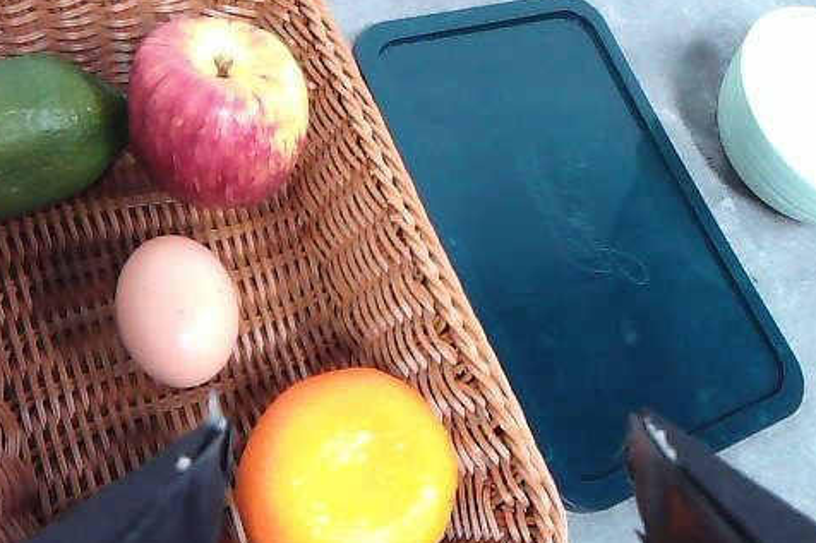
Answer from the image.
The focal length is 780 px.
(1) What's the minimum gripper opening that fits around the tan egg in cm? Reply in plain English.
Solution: The physical width of the tan egg comes out to 4.3 centimetres.
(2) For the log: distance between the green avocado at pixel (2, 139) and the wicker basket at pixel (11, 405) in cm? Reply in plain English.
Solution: The estimated distance from the wicker basket at pixel (11, 405) to the green avocado at pixel (2, 139) is 9.8 centimetres.
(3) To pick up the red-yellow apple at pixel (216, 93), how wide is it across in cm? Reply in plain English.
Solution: In reality, the red-yellow apple at pixel (216, 93) is 6.7 centimetres wide.
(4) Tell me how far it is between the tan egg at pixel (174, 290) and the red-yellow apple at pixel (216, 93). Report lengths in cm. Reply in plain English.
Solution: The Euclidean distance from the tan egg at pixel (174, 290) to the red-yellow apple at pixel (216, 93) measures 7.5 centimetres.
